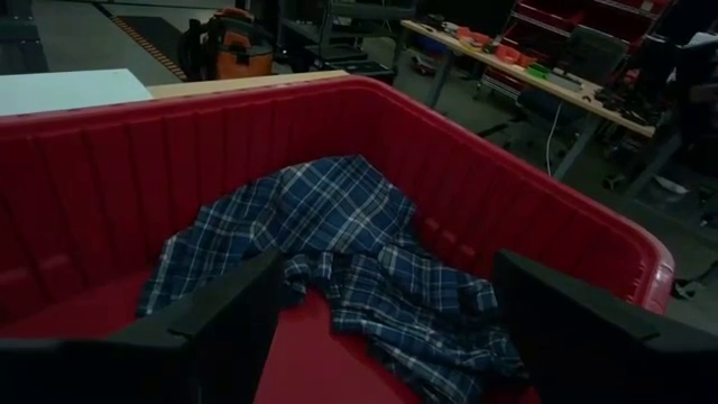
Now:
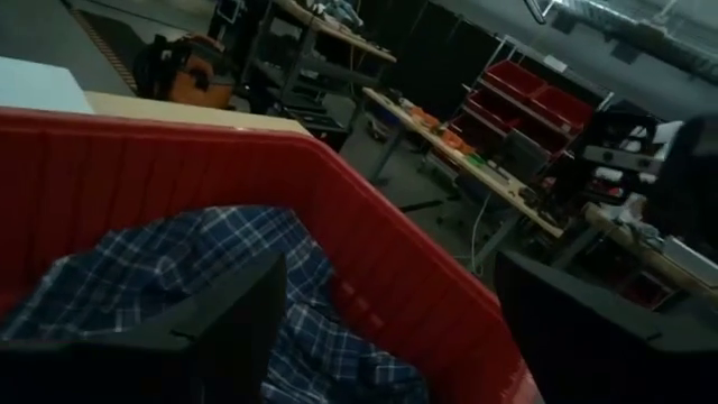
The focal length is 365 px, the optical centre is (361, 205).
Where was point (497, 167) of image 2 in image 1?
[565, 73]
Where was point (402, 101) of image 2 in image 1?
[445, 25]
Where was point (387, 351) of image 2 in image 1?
[485, 278]
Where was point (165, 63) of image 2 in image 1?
[204, 46]
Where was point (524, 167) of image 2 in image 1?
[597, 66]
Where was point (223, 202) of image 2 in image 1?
[295, 160]
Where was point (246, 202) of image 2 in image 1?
[316, 157]
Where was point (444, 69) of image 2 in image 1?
out of view
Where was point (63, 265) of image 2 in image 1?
[173, 243]
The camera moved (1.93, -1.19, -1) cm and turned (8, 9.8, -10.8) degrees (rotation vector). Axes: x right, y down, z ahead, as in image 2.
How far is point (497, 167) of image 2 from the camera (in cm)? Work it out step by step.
Same point in image 1: (565, 73)
Lens distortion: small
With the camera's turn undone = (565, 73) rotated by (-8, -9.8, 10.8) degrees = (499, 166)
Parallax in x = 499 - 497 = 2 px, too small to triangulate
Estimated depth ~ 273.2 cm
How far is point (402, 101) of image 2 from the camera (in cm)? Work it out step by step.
Same point in image 1: (445, 25)
Lens distortion: small
With the camera's turn undone = (445, 25) rotated by (-8, -9.8, 10.8) degrees = (404, 100)
Parallax in x = 404 - 402 = 2 px, too small to triangulate
Estimated depth ~ 296.5 cm
